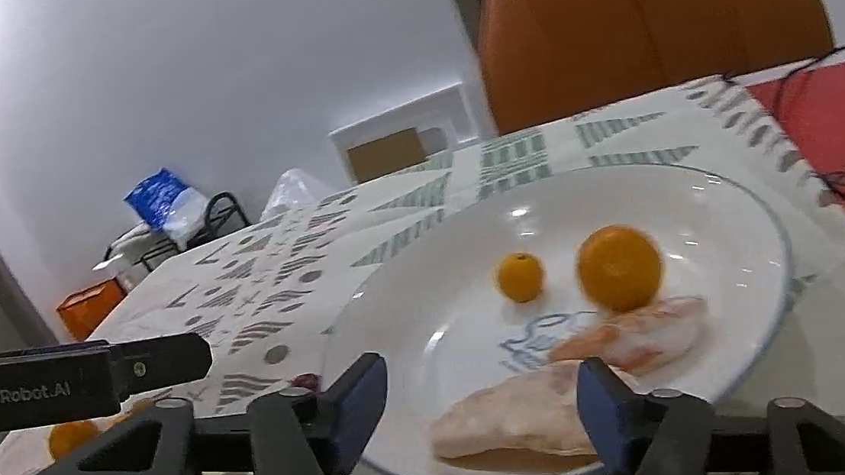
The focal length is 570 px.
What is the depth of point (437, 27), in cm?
164.4
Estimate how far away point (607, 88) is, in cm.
72.2
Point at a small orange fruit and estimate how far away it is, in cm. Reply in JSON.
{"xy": [617, 258], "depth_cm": 24.1}
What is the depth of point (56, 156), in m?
1.939
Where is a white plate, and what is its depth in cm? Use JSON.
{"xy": [430, 310], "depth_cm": 30.0}
